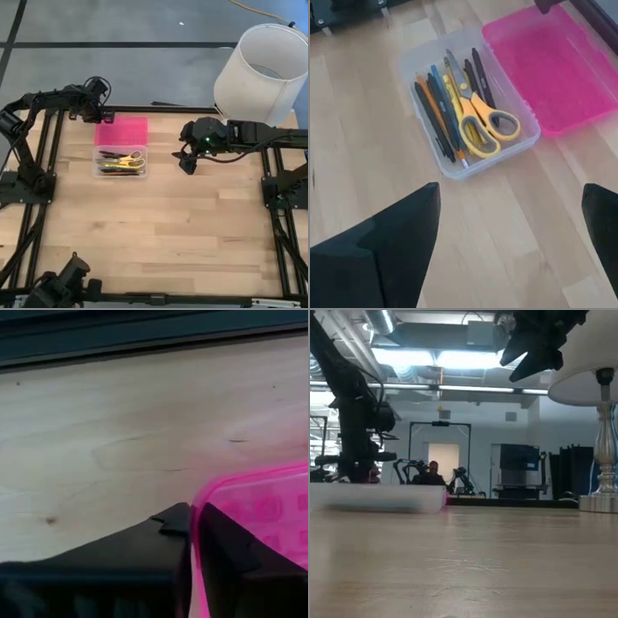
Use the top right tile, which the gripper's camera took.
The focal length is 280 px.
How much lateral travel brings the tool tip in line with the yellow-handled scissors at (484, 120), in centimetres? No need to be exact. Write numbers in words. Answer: left by one centimetre
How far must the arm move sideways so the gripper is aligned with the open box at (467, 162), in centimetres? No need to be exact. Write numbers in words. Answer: left by three centimetres
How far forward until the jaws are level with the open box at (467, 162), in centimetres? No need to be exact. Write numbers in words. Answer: twenty-four centimetres
